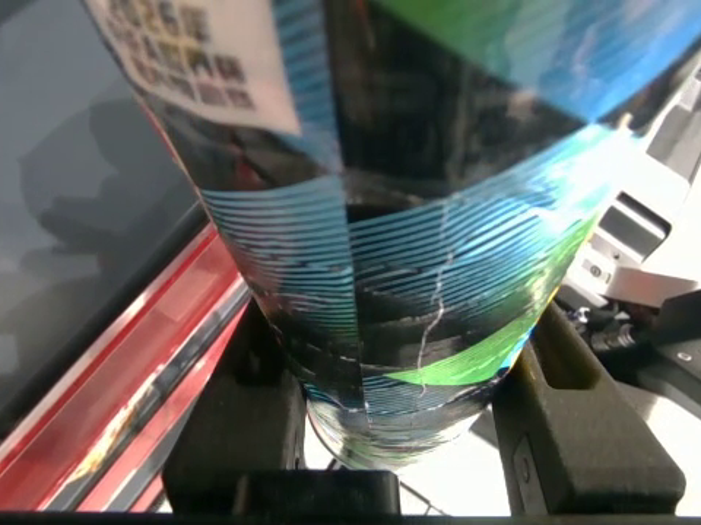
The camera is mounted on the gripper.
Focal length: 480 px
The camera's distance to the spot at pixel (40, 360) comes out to 0.173 meters.
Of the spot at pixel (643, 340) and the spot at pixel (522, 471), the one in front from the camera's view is the spot at pixel (522, 471).
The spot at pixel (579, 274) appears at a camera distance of 0.395 meters.
